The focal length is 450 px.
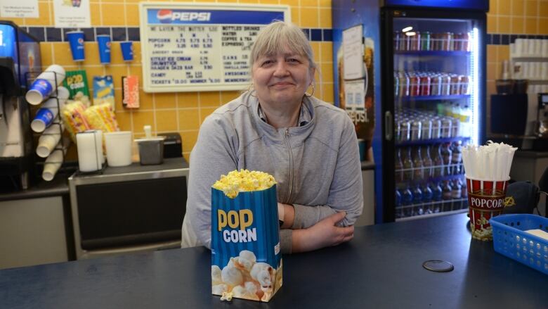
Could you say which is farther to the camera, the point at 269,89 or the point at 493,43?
the point at 493,43

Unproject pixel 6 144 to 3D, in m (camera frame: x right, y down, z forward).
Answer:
(-1.48, -0.05, 2.51)

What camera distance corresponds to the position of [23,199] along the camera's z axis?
2518 millimetres

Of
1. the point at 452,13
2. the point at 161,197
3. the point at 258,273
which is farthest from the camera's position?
the point at 452,13

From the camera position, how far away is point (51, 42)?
3.19 meters

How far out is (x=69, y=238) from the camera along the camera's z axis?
8.63ft

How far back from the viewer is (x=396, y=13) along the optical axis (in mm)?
3051

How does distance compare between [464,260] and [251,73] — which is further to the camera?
[251,73]

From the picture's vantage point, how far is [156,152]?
288 centimetres

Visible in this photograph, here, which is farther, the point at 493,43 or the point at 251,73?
the point at 493,43

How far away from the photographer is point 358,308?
40.6 inches

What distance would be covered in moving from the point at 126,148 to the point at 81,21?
3.46 ft

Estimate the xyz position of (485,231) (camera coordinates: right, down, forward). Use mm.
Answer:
(680, 246, 1460)

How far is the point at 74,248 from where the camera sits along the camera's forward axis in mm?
2670

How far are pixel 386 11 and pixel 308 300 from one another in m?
2.44

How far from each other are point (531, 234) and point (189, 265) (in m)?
0.96

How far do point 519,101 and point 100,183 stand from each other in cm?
332

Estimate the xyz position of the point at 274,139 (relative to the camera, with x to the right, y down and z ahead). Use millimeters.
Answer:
(1, -54, 1584)

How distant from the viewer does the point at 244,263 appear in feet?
3.63

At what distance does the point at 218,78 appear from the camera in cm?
357

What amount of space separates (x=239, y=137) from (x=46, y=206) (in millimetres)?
1568

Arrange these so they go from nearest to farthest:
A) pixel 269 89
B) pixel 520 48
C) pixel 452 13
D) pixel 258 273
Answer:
pixel 258 273, pixel 269 89, pixel 452 13, pixel 520 48

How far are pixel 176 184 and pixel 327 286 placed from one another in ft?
5.64
